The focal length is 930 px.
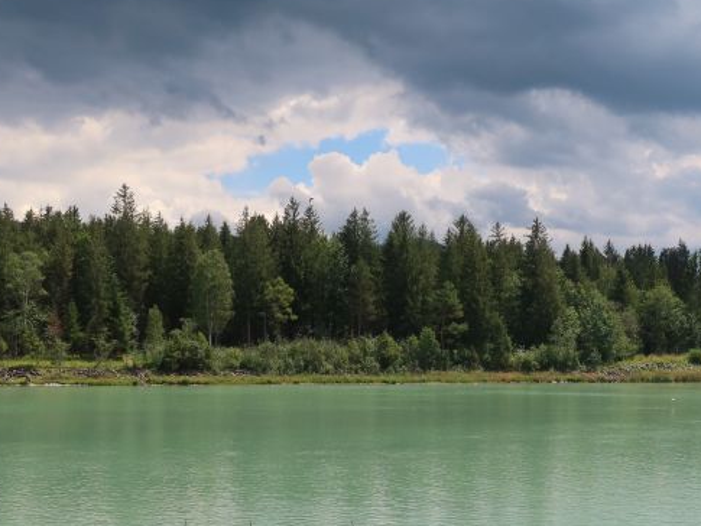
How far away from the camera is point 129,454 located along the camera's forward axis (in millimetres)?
30115

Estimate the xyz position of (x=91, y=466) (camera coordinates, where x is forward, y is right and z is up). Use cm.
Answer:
(2697, -727, -583)

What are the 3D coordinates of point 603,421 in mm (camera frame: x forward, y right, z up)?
(42954, 12164, -7600)

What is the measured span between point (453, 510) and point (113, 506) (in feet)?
23.2

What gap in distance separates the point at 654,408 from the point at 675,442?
73.2 feet

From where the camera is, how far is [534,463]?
2645 centimetres

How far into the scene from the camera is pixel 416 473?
24320 millimetres

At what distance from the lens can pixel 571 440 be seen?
33.5 m

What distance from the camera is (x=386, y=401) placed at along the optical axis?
6213cm

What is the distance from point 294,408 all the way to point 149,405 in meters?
9.09

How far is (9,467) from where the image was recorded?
26445 millimetres

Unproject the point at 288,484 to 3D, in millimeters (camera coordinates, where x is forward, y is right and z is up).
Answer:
(22349, -1483, -5392)

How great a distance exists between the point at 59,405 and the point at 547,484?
138 feet

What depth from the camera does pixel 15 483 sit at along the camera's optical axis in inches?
913

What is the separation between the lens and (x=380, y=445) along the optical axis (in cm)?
3189

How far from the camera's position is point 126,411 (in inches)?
2048
